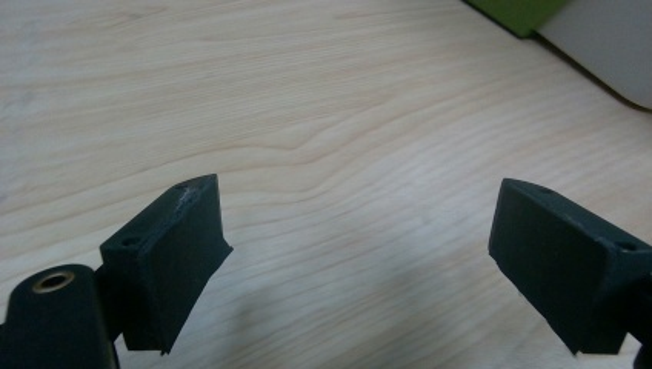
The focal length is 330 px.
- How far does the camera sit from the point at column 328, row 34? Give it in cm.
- approximately 21.8 centimetres
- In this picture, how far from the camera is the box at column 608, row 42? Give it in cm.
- approximately 18.2 centimetres
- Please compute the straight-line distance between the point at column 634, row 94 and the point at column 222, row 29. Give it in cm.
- approximately 24.4 centimetres
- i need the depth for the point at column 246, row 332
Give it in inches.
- approximately 4.3 inches
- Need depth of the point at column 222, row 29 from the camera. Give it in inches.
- approximately 8.6 inches
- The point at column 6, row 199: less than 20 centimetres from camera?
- yes
